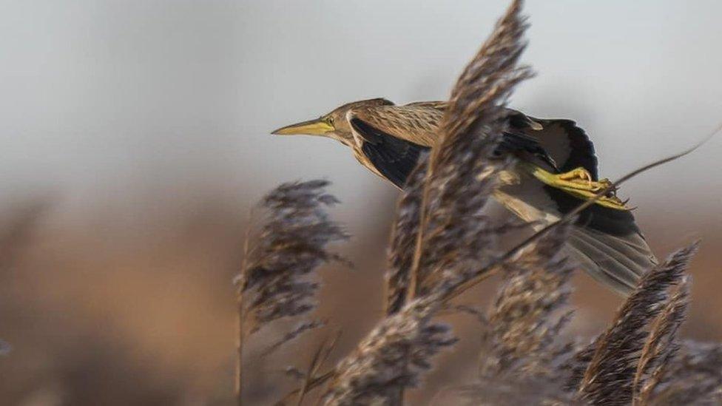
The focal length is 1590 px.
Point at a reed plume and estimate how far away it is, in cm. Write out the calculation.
Position in the image: (629, 335)
Endpoints: (591, 401), (694, 243)
Size in pixels = √((694 − 591)² + (401 − 243)²) = 189 px
Physical size ≈ 15.0 cm
Depth = focal length × physical size / size in pixels = 1590 × 15.0 / 189 = 126.2 cm
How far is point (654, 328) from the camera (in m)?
1.25
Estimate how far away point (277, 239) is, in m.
1.28
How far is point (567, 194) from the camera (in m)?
1.55
